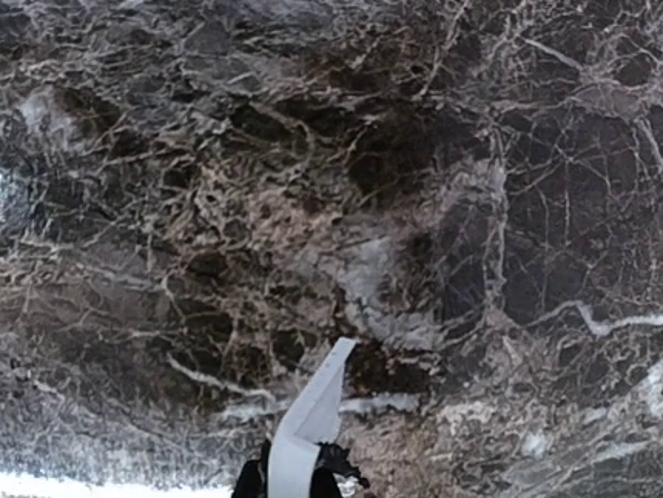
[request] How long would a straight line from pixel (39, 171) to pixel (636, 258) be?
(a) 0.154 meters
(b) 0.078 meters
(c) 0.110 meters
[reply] (a)
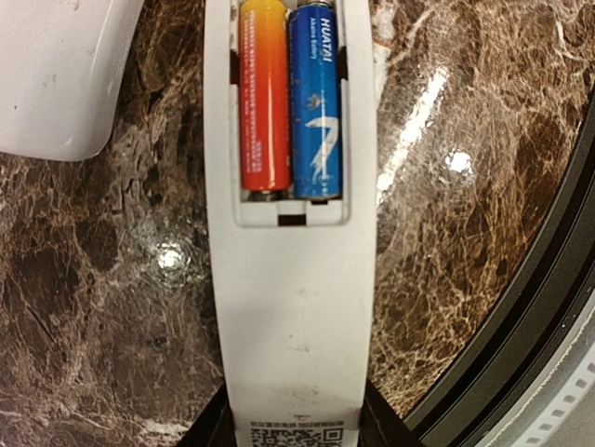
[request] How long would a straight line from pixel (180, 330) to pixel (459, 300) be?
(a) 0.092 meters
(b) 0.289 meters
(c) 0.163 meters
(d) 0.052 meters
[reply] (a)
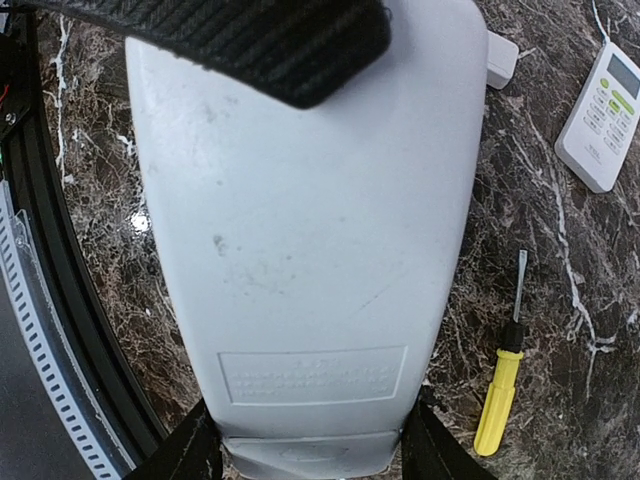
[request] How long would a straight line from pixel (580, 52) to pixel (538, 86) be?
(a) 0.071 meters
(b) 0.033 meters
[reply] (a)
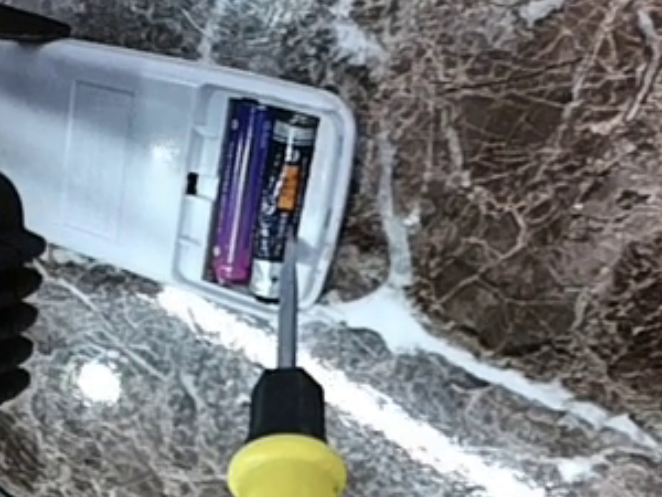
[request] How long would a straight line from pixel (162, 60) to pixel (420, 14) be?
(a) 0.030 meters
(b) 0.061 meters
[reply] (b)
